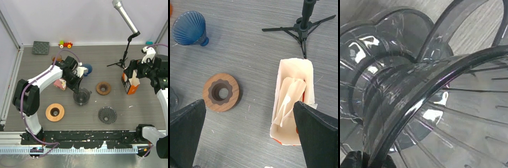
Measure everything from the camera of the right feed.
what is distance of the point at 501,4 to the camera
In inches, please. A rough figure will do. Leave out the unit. 10
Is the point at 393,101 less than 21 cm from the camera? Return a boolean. true
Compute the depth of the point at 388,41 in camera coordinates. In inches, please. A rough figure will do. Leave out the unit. 7
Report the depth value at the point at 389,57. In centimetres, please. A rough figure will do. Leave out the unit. 18
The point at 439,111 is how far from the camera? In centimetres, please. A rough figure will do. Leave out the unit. 19
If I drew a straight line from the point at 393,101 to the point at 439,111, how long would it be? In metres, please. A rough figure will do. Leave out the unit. 0.06
